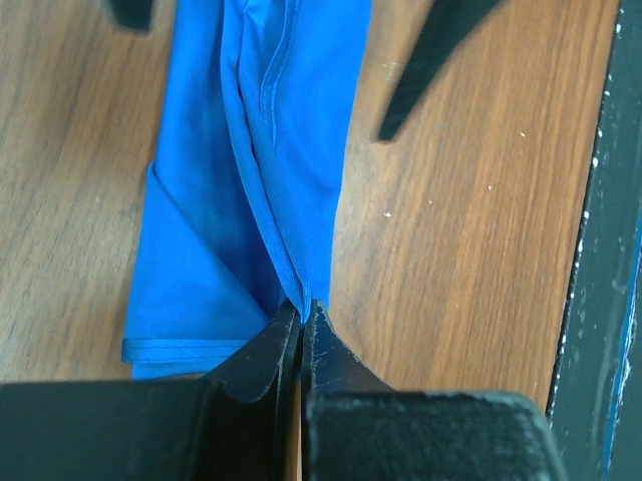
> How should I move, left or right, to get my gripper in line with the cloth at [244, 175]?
left
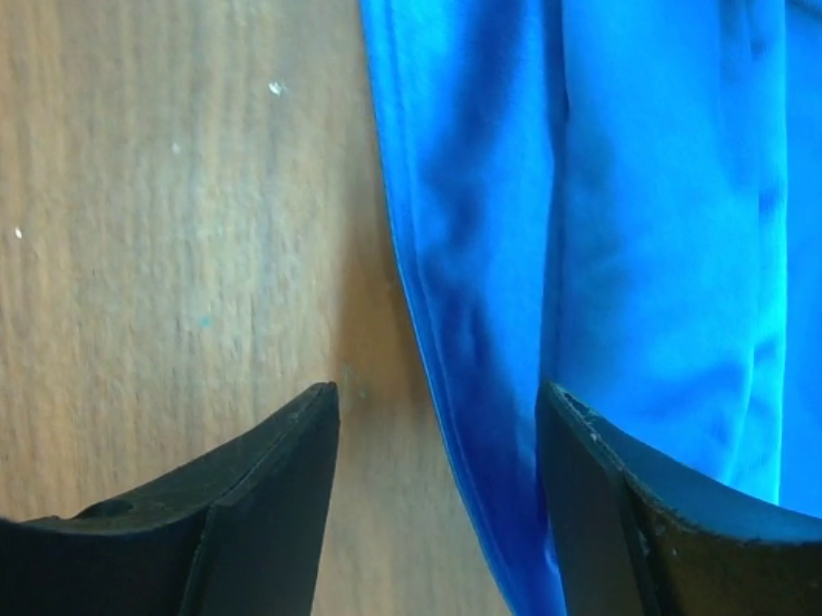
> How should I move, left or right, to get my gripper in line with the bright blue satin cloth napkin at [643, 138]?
right
